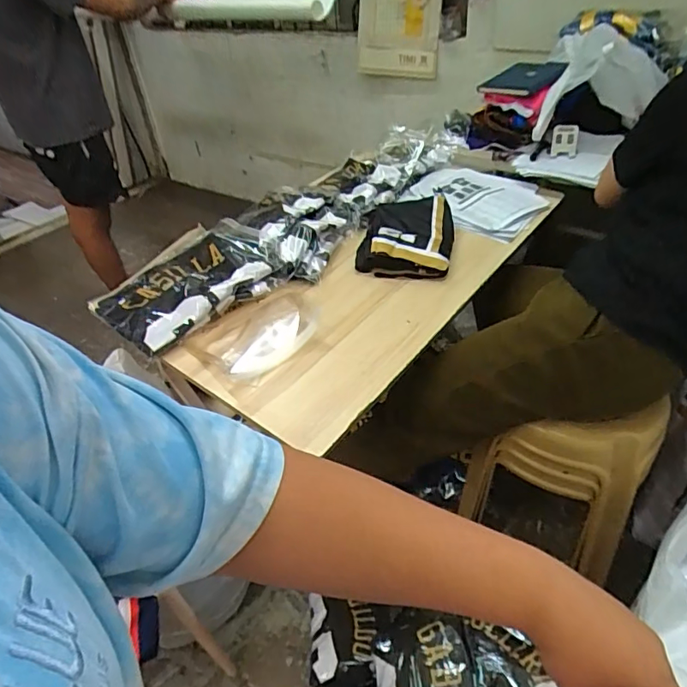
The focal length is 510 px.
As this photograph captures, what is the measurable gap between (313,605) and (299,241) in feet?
2.653

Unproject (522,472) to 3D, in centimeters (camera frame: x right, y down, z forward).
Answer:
(35.6, 25.6, 101.0)

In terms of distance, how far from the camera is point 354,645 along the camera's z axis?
103.6 centimetres

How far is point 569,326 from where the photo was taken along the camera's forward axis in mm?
832

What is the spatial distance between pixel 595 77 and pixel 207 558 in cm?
136.4

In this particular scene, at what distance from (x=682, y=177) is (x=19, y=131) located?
183.6 cm

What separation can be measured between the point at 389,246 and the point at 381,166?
1.122ft

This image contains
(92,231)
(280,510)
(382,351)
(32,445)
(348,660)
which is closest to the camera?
(32,445)

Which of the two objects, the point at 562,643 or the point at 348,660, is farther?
the point at 348,660

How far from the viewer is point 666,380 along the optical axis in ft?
2.592

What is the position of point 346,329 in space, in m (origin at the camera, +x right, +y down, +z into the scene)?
(0.006, -0.026, 0.953)

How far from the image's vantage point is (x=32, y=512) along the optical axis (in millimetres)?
219

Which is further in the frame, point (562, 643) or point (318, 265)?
point (318, 265)

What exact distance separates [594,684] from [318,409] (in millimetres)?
561

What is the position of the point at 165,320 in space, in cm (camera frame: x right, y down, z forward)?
(-32.7, -4.2, 93.9)

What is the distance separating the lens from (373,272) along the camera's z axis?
3.504 ft

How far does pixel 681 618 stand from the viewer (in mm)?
748

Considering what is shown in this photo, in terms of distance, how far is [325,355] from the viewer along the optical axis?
89.8 cm

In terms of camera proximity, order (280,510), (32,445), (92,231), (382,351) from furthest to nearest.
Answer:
1. (92,231)
2. (382,351)
3. (280,510)
4. (32,445)

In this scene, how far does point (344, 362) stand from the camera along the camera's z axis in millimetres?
886

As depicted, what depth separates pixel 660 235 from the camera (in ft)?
2.683

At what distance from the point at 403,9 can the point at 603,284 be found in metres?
1.342

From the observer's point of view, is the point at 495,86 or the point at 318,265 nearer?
the point at 318,265
